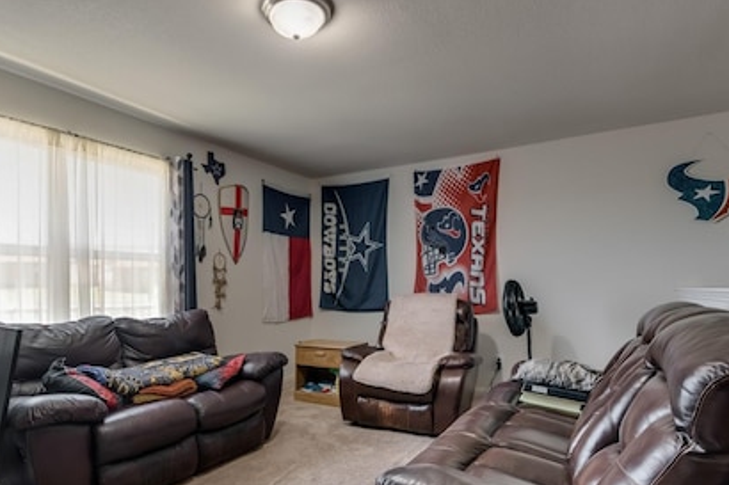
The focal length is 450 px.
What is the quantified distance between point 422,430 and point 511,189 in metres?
2.32

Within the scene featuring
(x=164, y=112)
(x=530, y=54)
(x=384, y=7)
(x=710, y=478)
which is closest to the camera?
(x=710, y=478)

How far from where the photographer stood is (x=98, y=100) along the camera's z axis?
3.07 metres

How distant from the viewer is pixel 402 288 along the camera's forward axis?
4.70 meters

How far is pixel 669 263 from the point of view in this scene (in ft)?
12.2

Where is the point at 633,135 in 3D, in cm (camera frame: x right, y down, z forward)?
(212, -82, 388)

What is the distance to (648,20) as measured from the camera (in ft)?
7.67

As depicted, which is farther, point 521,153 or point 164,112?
point 521,153

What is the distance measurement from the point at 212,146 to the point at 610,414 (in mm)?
3581

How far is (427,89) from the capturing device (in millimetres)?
3071

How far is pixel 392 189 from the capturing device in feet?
16.0

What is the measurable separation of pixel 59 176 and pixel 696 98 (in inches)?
166

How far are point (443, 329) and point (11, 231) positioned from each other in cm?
310

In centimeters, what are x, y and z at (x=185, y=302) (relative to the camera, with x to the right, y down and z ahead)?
(-143, 49, 347)

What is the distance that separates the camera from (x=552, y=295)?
13.3ft

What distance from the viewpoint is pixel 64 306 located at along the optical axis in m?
2.77

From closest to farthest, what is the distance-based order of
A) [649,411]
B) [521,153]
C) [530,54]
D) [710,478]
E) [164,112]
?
1. [710,478]
2. [649,411]
3. [530,54]
4. [164,112]
5. [521,153]

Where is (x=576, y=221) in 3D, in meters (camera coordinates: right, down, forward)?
(1.79, -0.15, 4.04)

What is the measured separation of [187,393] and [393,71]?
7.37 feet

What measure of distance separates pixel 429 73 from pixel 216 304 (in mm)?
2539

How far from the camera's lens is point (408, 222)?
15.5 ft

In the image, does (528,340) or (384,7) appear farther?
(528,340)

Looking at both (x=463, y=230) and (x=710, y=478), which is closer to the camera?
(x=710, y=478)
